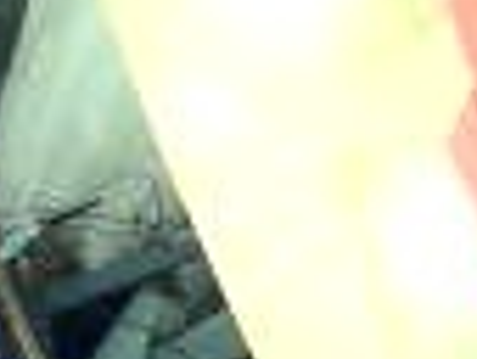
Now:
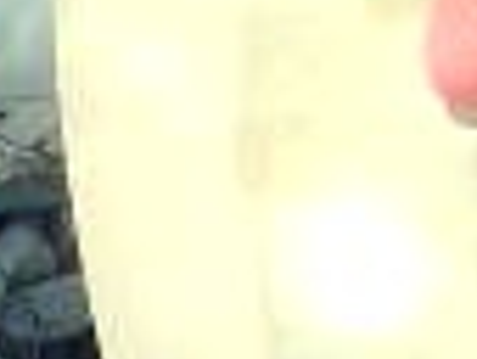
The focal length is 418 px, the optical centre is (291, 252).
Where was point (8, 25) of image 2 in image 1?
[76, 120]
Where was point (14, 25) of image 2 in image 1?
[81, 119]
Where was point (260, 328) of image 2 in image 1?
[398, 310]
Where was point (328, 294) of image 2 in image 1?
[447, 266]
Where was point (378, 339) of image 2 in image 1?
out of view
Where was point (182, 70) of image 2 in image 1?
[273, 120]
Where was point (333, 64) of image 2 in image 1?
[397, 81]
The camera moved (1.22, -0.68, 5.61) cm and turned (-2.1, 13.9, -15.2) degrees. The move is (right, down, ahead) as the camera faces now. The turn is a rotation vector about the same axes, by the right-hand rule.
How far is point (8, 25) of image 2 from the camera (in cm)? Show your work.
Same point in image 1: (76, 120)
Lens distortion: too large to triangulate
Depth: about 164.0 cm
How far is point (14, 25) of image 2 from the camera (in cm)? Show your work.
Same point in image 1: (81, 119)
Lens distortion: too large to triangulate
Depth: about 161.5 cm
